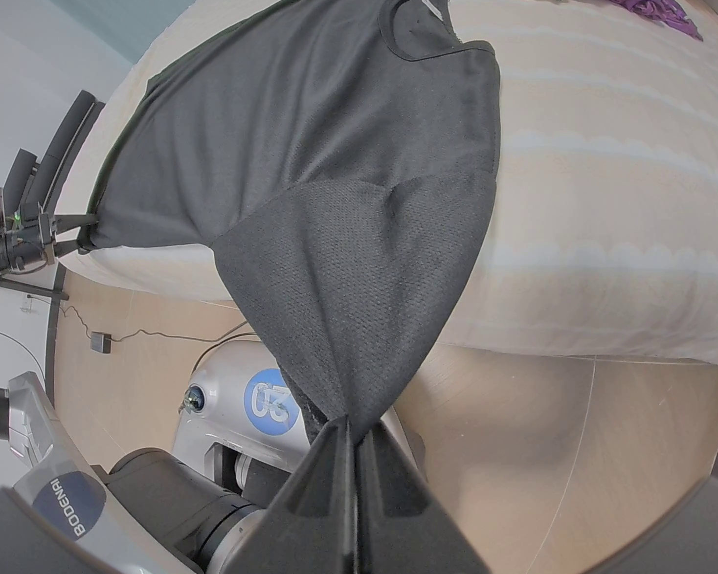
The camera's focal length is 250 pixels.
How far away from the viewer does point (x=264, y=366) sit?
Approx. 355 millimetres

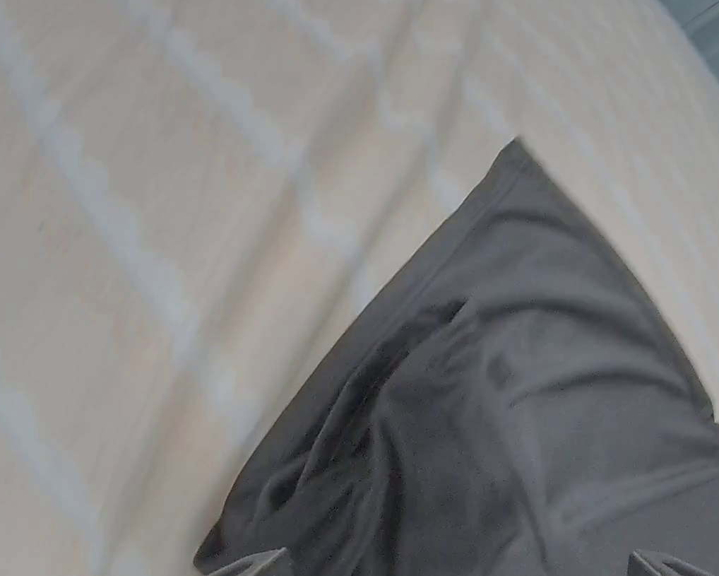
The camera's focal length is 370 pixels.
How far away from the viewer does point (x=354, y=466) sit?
Approx. 130 millimetres

